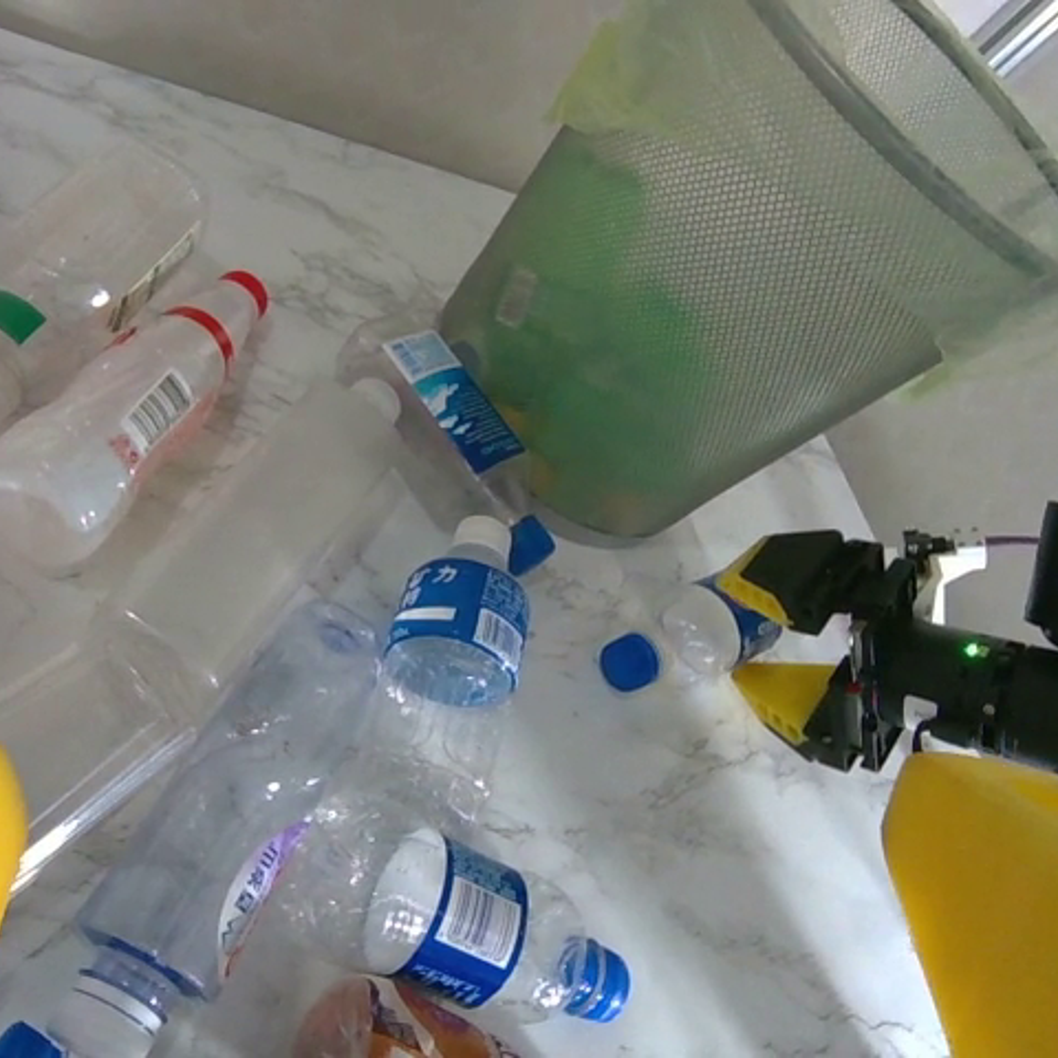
the blue-capped bottle camera depth (mm) = 327
the loose blue cap near (629, 660) - width (mm) = 32
front-most of the red cap near (250, 289), the pale-green bin = pale-green bin
straight-line distance the pale-green bin near (735, 287) to the blue label near (757, 633) (mm) = 219
